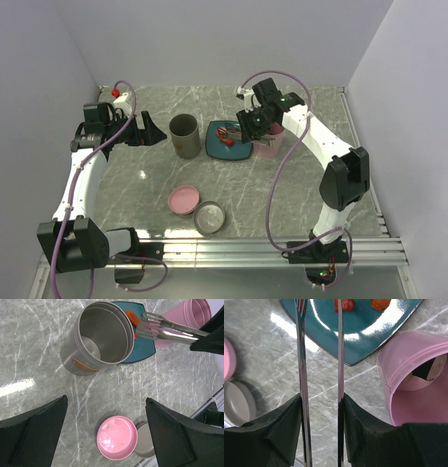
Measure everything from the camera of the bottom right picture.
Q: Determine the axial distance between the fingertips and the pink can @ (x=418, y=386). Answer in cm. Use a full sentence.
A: Depth-wise, along the approach, the pink can @ (x=418, y=386) lies in front of the fingers by 7.8cm.
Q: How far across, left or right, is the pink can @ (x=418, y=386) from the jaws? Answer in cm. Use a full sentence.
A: The off-center distance of the pink can @ (x=418, y=386) from the gripper centerline is 16.3cm to the right.
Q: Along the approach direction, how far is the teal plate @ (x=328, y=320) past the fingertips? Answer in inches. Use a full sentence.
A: The forward distance from the fingertips along the tool axis to the teal plate @ (x=328, y=320) is 6.0in.
